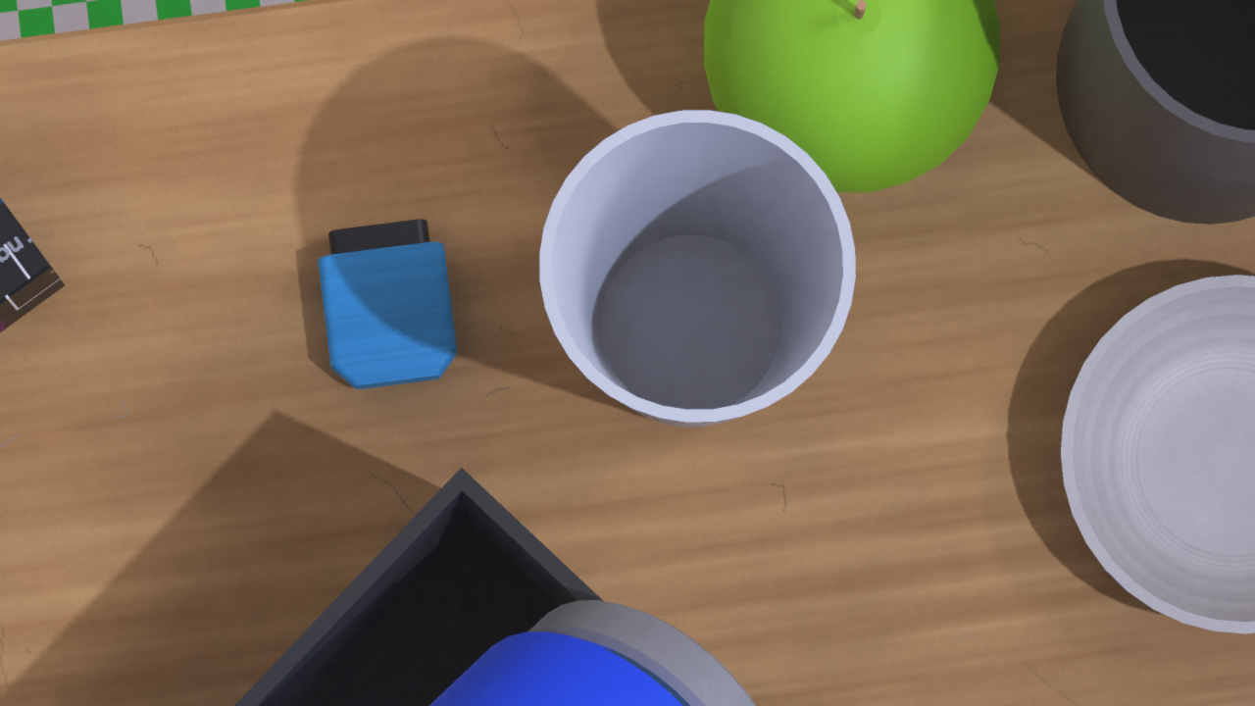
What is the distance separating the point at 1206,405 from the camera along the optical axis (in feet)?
3.782

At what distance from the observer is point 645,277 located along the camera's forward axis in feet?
3.796

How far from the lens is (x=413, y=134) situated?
45.92 inches

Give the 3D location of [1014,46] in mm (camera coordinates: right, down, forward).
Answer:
(102, -80, 1170)

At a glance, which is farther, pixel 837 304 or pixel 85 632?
pixel 85 632

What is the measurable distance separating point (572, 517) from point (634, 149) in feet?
0.391

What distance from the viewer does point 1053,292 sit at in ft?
3.809

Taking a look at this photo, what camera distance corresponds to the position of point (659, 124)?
1068 millimetres

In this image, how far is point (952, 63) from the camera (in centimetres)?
110.7

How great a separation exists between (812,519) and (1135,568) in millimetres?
84

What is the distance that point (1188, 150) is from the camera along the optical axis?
3.546 ft

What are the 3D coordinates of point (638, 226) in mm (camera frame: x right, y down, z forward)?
(3, -32, 1138)

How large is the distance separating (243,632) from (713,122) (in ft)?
0.629

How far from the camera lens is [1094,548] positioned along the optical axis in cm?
112.9

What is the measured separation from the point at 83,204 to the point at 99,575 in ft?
0.319

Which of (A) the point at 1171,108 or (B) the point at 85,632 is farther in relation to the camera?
(B) the point at 85,632
